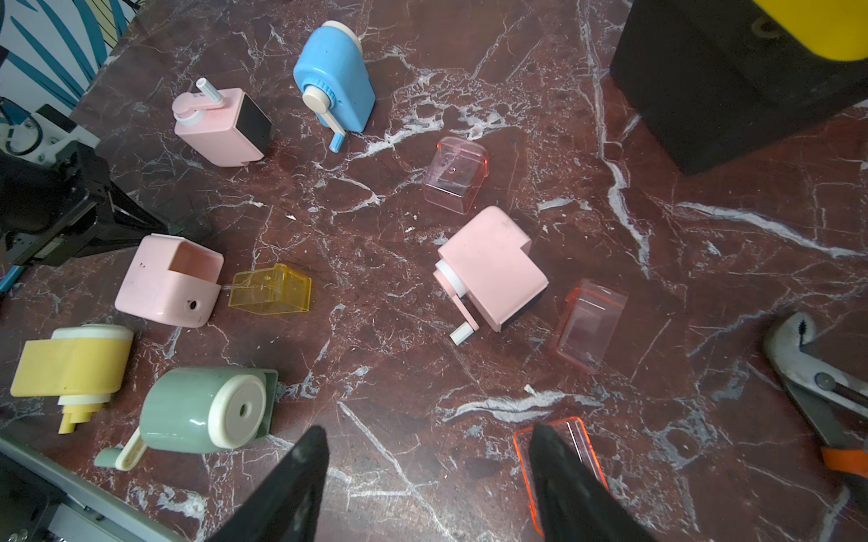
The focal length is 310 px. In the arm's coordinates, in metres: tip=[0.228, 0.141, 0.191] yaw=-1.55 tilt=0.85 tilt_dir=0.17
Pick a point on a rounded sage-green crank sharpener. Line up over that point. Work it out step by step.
Rounded sage-green crank sharpener: pixel (201, 412)
Spot straight below the gripper: (462, 411)
Error right in the picture ≈ -0.179 m
Error up in the picture ≈ 0.001 m
Picture right, in the arm's axes = (cos(yaw), sin(yaw)) = (cos(-1.55), sin(-1.55)) = (0.021, -1.000)
Picture up, in the arm's axes = (-sin(yaw), cos(yaw)) = (1.000, 0.021)
Move = error right × picture right + error up × picture up = -0.179 × (0.021, -1.000) + 0.001 × (1.000, 0.021) = (-0.003, 0.179) m
Target = tip + move = (0.228, 0.141) + (-0.003, 0.179) = (0.225, 0.320) m
Distance to move = √((-0.003)² + 0.179²) = 0.179 m
Lined up to begin with (within 0.02 m)? 0.179 ≥ 0.02, so no
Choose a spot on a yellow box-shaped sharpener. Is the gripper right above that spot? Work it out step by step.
Yellow box-shaped sharpener: pixel (70, 362)
Spot straight below the gripper: (462, 411)
Error right in the picture ≈ -0.372 m
Error up in the picture ≈ 0.038 m
Picture right, in the arm's axes = (cos(yaw), sin(yaw)) = (cos(-1.55), sin(-1.55)) = (0.021, -1.000)
Picture up, in the arm's axes = (-sin(yaw), cos(yaw)) = (1.000, 0.021)
Move = error right × picture right + error up × picture up = -0.372 × (0.021, -1.000) + 0.038 × (1.000, 0.021) = (0.030, 0.373) m
Target = tip + move = (0.228, 0.141) + (0.030, 0.373) = (0.258, 0.514) m
Distance to move = √(0.030² + 0.373²) = 0.374 m
Lined up (within 0.02 m)? 0.374 ≥ 0.02, so no
